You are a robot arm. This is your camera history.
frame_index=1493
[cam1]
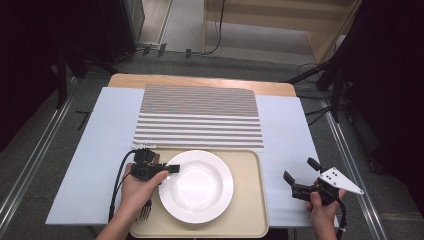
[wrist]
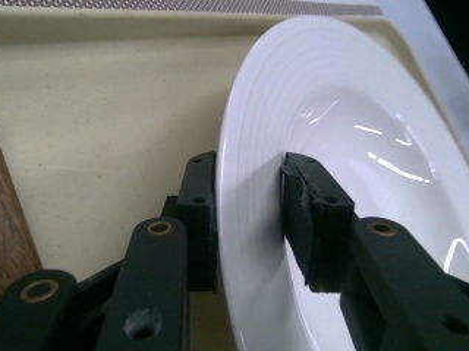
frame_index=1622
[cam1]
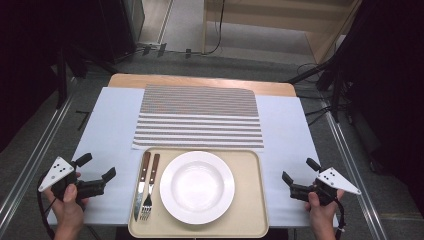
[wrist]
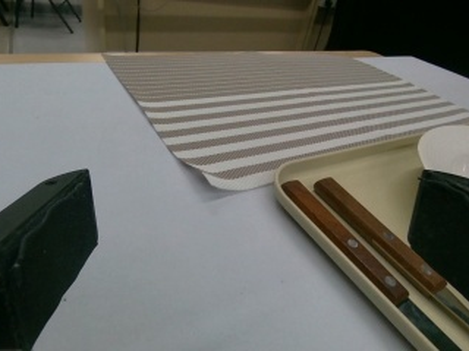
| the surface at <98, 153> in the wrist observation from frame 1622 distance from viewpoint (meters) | 0.236 |
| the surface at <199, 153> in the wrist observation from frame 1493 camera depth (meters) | 0.126 |
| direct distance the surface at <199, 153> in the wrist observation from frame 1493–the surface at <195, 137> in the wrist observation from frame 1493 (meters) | 0.007 |
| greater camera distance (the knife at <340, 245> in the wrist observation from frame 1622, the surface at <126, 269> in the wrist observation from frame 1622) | knife at <340, 245> in the wrist observation from frame 1622 |
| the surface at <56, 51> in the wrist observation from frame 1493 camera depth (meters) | 0.101 |
